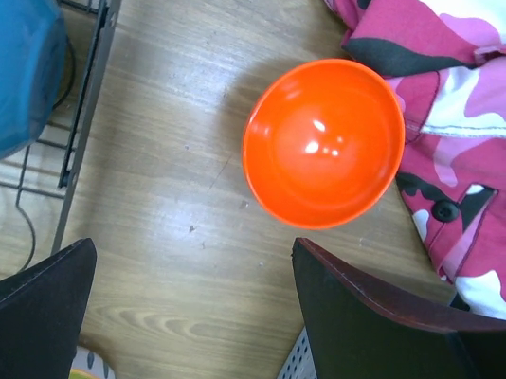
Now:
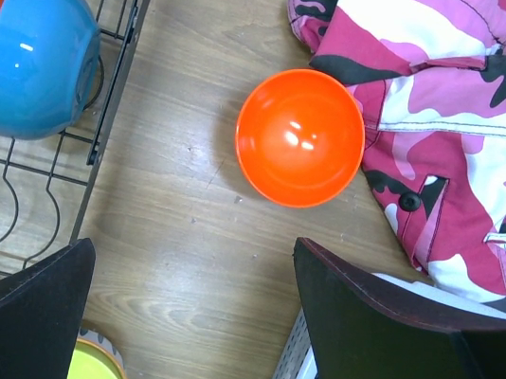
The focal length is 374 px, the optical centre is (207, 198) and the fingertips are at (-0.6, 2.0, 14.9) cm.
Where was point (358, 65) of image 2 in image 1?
[407, 52]
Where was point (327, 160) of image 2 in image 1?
[356, 173]
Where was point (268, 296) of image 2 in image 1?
[275, 304]
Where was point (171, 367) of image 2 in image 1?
[169, 373]
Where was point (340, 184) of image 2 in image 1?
[368, 202]
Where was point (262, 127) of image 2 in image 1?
[279, 128]
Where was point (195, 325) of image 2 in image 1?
[194, 334]
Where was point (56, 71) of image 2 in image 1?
[2, 78]
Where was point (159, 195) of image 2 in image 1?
[152, 201]
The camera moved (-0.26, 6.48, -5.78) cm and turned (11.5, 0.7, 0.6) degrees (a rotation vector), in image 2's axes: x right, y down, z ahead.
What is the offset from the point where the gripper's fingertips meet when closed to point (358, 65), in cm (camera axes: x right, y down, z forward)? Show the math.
Same point in image 1: (407, 52)
Lens distortion: small
Corrected for the turn = (407, 52) rotated by (-11.5, -0.7, -0.6) degrees = (389, 132)
Parallax in y = 132 − 65 = 67 px
Pixels from centre = 132 − 198 = -66 px
Depth = (focal length × move down − pixels from centre × move ahead) / parallax = (374 × 6.48 − (-66) × (-5.78)) / 67 = (2423.52 − 381.48) / 67 = 2042.04 / 67 = 30.5 cm
Right of the camera ≈ 12.5 cm
Down from the camera ≈ -10.9 cm
From the fingertips = (right, down, depth) − fingertips = (12.5, -10.9, 30.5) − (-0.6, 2.0, 14.9) = (13.1, -12.9, 15.6) cm
Is that point where the fingertips would close? no
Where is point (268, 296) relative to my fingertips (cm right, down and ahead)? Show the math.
Same point in image 1: (275, 304)
Lens distortion: small
Corrected for the turn = (275, 304) rotated by (-11.5, -0.7, -0.6) degrees = (277, 390)
Parallax in y = 390 − 296 = 94 px
Pixels from centre = 390 − 198 = 192 px
Depth = (focal length × move down − pixels from centre × move ahead) / parallax = (374 × 6.48 − 192 × (-5.78)) / 94 = (2423.52 − (-1109.76)) / 94 = 3533.28 / 94 = 37.6 cm
Right of the camera = (x − centre x) × depth / focal length = (268 − 207) × 37.6 / 374 = 6.1 cm
Down from the camera = (y − centre y) × depth / focal length = (296 − 198) × 37.6 / 374 = 9.9 cm
From the fingertips = (right, down, depth) − fingertips = (6.1, 9.9, 37.6) − (-0.6, 2.0, 14.9) = (6.7, 7.9, 22.7) cm
Is that point where the fingertips would close? no
